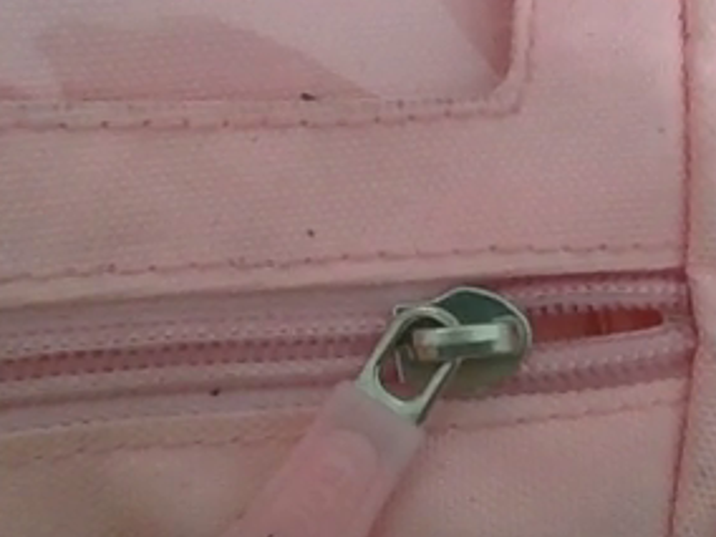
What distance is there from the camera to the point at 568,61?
0.344ft

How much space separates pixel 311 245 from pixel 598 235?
3.1 cm

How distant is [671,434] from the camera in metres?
0.107

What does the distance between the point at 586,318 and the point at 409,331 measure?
0.069ft

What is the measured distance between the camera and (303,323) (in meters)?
0.103

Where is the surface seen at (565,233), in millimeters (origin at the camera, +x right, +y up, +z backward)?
(23, 4, -105)

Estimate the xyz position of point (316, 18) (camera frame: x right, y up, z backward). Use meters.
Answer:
(-0.004, 0.026, -0.104)

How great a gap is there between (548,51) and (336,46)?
0.90 inches

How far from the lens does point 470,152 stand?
0.105 metres

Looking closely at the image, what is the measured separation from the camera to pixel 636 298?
107mm

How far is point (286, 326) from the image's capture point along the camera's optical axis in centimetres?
10.3

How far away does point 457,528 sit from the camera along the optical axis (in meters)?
0.103

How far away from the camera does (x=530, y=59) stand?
0.342 feet

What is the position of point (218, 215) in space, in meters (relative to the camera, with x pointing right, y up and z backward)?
(-0.014, 0.005, -0.101)

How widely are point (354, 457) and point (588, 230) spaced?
0.114 feet

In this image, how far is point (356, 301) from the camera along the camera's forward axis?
0.104 m

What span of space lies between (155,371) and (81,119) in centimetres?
2.5
